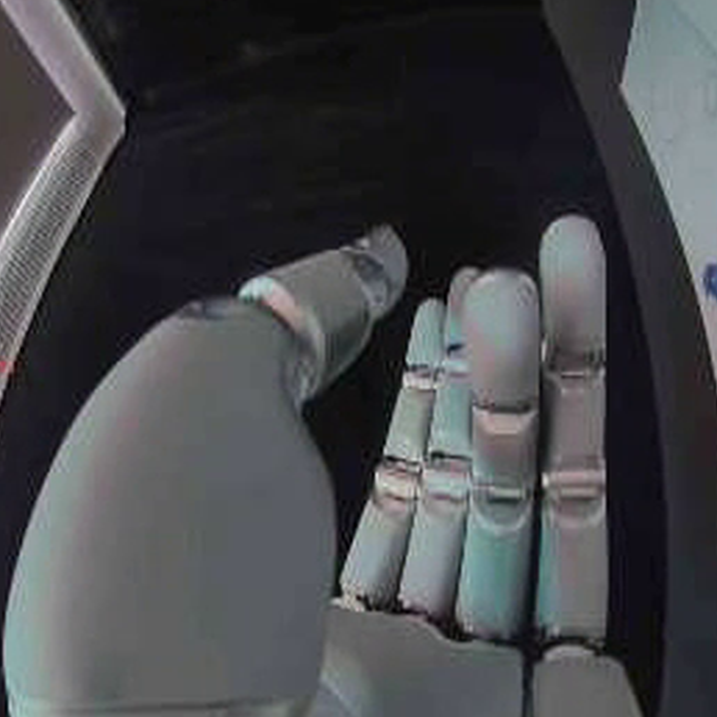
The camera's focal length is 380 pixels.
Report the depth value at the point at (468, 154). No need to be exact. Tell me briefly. About 91 cm.
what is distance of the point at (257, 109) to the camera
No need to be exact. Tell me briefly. Estimated at 124 cm.
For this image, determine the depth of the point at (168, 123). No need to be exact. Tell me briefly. I'd say 143 cm.
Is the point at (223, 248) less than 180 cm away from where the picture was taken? yep
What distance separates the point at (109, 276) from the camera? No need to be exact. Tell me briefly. I'd say 116 cm.
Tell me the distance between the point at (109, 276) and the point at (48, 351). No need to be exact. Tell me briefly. It's about 36 cm.
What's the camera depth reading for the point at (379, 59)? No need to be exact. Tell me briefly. Roughly 116 cm from the viewpoint.
